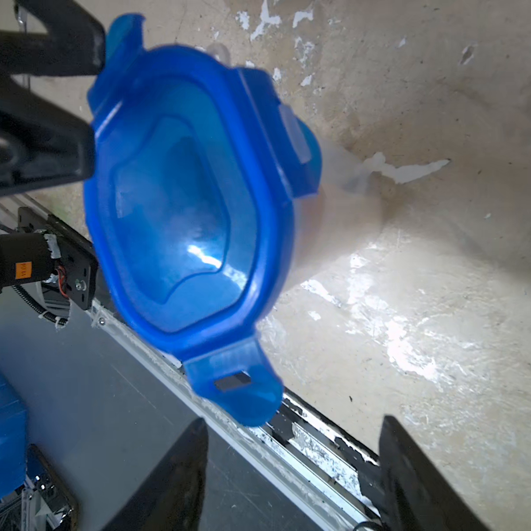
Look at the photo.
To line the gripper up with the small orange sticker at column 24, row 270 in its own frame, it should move 34.3 cm left and 8.9 cm down.
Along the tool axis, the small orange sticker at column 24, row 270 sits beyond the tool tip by 27.2 cm.
